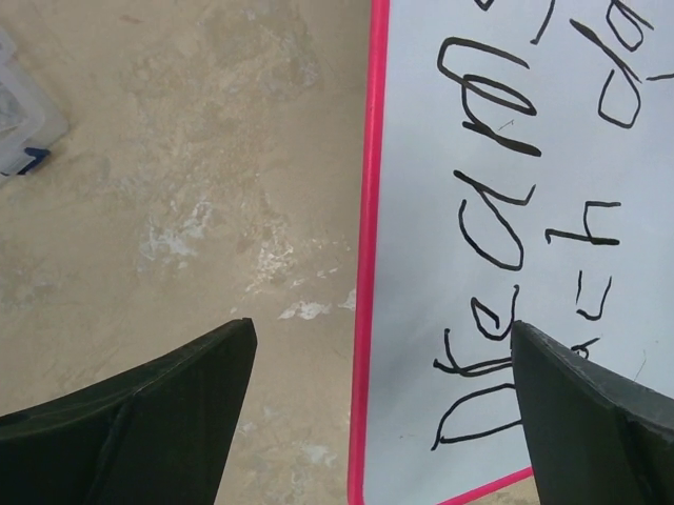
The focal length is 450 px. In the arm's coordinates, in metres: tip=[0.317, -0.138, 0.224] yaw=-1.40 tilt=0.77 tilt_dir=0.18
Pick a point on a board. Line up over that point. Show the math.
Board: pixel (553, 104)
Spot straight below the gripper: (383, 313)
Offset right in the image: about 0.079 m
Offset up in the image: about 0.093 m
Image right, in the arm's axes = (cos(yaw), sin(yaw)) = (cos(-1.40), sin(-1.40)) = (0.170, -0.985)
Image up, in the arm's axes = (-sin(yaw), cos(yaw)) = (0.985, 0.170)
Move = offset right * image right + offset up * image up = 0.079 * (0.170, -0.985) + 0.093 * (0.985, 0.170) = (0.105, -0.062) m
Goal = tip + move = (0.317, -0.138) + (0.105, -0.062) = (0.422, -0.200) m
Length of the move = sqrt(0.105^2 + (-0.062)^2) = 0.122 m
Lined up before the move (within 0.02 m)? 0.122 >= 0.02, so no
